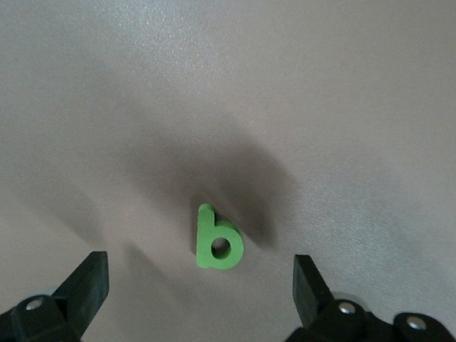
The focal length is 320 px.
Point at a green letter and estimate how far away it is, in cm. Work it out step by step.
Pixel: (210, 230)
Endpoints: (197, 236), (241, 236)
Size in pixels = 241 − 197 = 44 px
True size ≈ 2.3 cm
Distance from the camera = focal length × true size ÷ size in pixels = 320 × 2.3 ÷ 44 = 16.7 cm
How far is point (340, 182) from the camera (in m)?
0.163
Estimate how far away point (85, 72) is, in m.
0.155
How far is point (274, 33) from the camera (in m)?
0.152
